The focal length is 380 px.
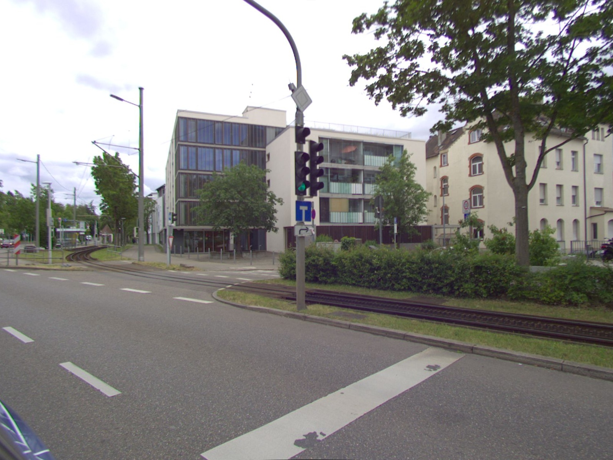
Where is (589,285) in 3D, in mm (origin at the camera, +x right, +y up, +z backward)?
(5863, -1125, -7830)

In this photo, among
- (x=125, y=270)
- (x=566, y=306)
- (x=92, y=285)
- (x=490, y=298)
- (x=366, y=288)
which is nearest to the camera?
(x=566, y=306)

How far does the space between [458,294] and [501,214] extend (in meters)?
32.8

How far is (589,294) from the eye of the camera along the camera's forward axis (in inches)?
311

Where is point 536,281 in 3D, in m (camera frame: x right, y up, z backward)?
(5.06, -1.10, -8.30)

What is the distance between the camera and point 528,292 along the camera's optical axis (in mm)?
8527

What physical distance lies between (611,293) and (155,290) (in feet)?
36.9

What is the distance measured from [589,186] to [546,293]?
130 ft

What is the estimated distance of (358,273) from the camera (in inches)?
450

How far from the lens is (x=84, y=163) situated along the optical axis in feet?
73.1

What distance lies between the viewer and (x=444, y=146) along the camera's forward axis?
46555 mm

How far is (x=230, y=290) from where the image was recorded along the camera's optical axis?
428 inches

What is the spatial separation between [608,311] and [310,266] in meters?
7.74

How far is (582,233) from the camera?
38407 mm

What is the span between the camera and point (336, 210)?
35.4 m

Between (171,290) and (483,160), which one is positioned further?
(483,160)

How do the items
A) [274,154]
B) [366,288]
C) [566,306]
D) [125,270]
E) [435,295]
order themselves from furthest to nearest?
1. [274,154]
2. [125,270]
3. [366,288]
4. [435,295]
5. [566,306]

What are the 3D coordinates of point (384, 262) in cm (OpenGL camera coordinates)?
(223, -91, -1090)

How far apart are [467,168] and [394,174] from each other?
18.3m

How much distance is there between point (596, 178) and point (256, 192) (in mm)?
35590

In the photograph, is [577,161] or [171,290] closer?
[171,290]

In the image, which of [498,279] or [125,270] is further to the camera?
[125,270]

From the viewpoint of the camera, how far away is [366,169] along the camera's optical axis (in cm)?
3678
